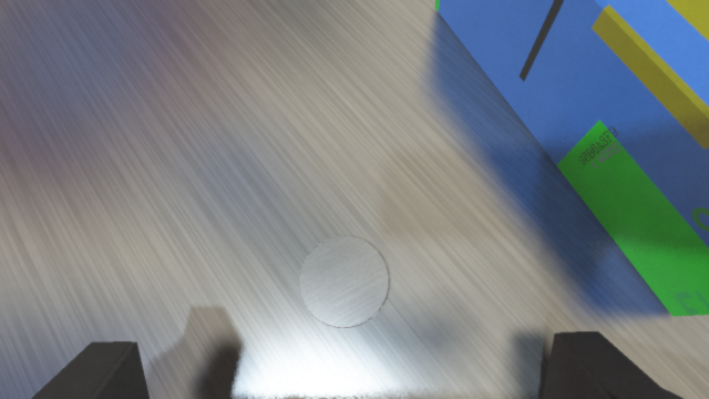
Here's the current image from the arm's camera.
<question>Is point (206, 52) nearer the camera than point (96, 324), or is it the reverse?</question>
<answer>Point (96, 324) is in front.</answer>
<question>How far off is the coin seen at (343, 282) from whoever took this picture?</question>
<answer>I'd say 111 mm.</answer>
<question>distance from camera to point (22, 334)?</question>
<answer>I'd say 119 mm.</answer>
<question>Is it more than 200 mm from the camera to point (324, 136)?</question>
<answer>No</answer>
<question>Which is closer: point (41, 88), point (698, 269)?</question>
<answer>The closer one is point (698, 269).</answer>
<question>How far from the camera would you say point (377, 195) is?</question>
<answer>Approximately 120 mm.</answer>
